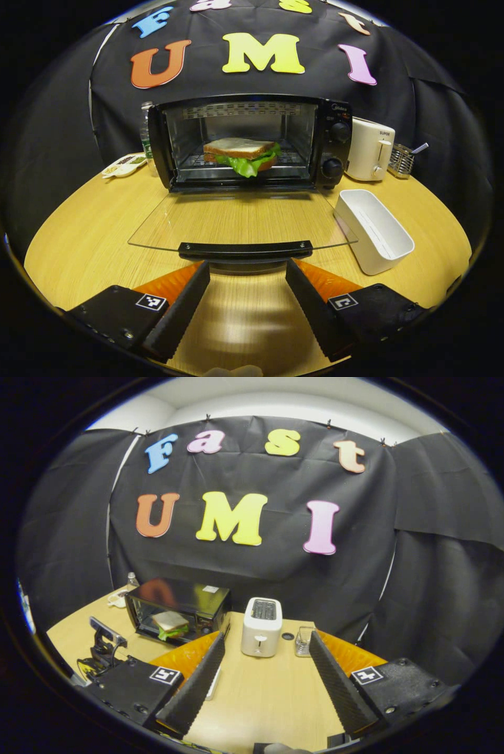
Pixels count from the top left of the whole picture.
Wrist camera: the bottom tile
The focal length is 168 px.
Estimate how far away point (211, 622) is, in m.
0.402
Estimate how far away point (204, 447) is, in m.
0.689
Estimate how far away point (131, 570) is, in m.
0.798
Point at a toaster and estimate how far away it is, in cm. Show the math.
Location: (262, 628)
Endpoints: (243, 625), (281, 629)
Apparent size = √((281 - 243)² + (629 - 625)²) = 38 px
Actual size ≈ 11.0 cm
Depth = focal length · actual size / apparent size = 168 · 11.0 / 38 = 48.6 cm
